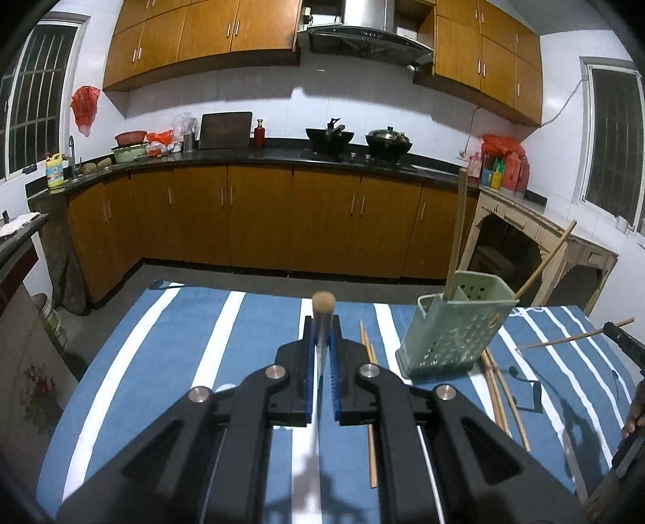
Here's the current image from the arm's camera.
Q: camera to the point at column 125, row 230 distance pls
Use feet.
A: 4.2 ft.
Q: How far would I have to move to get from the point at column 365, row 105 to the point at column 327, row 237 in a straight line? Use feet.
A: 3.5 ft.
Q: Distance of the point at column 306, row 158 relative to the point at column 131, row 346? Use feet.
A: 4.2 ft.
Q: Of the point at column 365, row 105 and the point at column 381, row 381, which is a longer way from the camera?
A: The point at column 365, row 105.
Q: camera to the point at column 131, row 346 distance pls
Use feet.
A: 0.9 ft.
